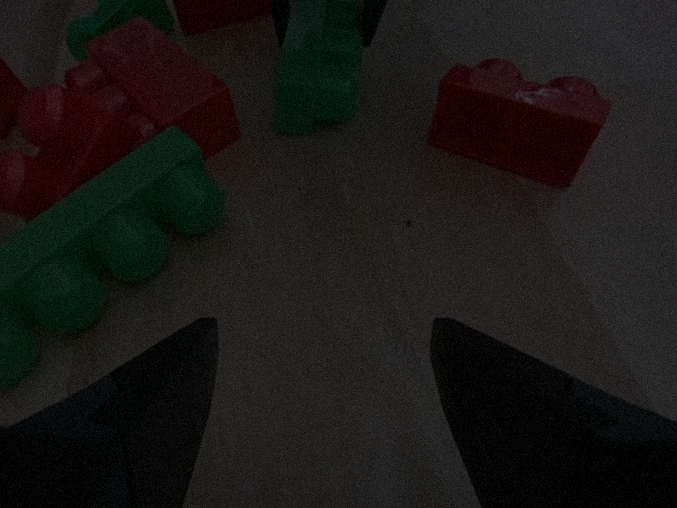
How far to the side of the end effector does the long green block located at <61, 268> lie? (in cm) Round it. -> Maybe 10 centimeters to the left.
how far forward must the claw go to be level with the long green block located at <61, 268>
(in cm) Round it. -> The long green block located at <61, 268>: 7 centimeters.
